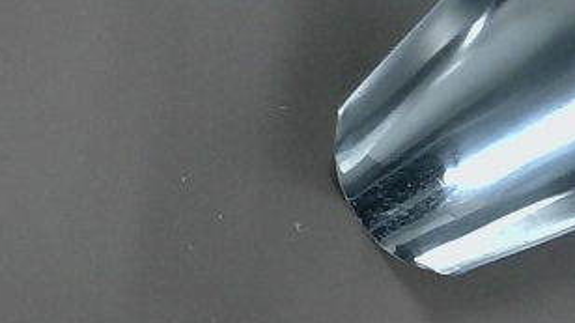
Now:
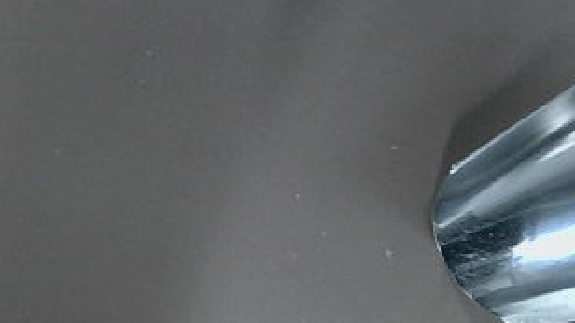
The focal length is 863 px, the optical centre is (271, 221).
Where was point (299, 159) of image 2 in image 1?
[179, 138]
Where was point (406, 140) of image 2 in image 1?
[293, 97]
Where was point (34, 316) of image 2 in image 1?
out of view
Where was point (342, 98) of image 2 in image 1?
[215, 63]
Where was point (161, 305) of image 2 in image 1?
out of view
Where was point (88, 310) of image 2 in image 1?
out of view
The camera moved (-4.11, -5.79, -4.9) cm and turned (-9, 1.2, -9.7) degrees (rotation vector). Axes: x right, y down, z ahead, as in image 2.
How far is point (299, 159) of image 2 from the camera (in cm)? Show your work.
Same point in image 1: (179, 138)
Lens distortion: small
Corrected for the turn = (179, 138) rotated by (9, -1.2, 9.7) degrees = (185, -18)
Disparity in y = -18 - 159 = -177 px
Pixels from centre = -18 - 221 = -239 px
Depth = (focal length * move down - pixels from centre * move ahead) / disparity = (863 * (-5.79) - (-239) * (-4.9)) / (-177) = (-4996.77 - 1171.1) / (-177) = -6167.87 / (-177) = 34.8 cm
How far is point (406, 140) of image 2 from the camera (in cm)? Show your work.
Same point in image 1: (293, 97)
Lens distortion: small
Corrected for the turn = (293, 97) rotated by (9, -1.2, 9.7) degrees = (308, -41)
Disparity in y = -41 - 140 = -181 px
Pixels from centre = -41 - 221 = -262 px
Depth = (focal length * move down - pixels from centre * move ahead) / disparity = (863 * (-5.79) - (-262) * (-4.9)) / (-181) = (-4996.77 - 1283.8) / (-181) = -6280.57 / (-181) = 34.7 cm
